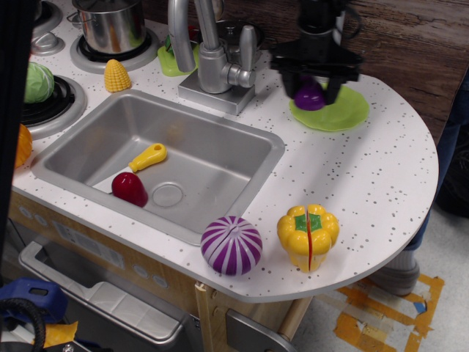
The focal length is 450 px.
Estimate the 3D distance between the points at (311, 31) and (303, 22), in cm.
1.3
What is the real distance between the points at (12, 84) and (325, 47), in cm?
35.8
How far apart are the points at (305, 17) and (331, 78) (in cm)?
8.1
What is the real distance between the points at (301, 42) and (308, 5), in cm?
4.6
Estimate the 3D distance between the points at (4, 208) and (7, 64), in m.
0.057
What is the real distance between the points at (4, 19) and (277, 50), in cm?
37.4
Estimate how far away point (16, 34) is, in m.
0.154
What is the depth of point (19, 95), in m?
0.163
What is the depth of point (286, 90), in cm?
52.7
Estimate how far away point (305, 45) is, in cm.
46.1
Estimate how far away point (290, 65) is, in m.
0.501
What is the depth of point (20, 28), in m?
0.154
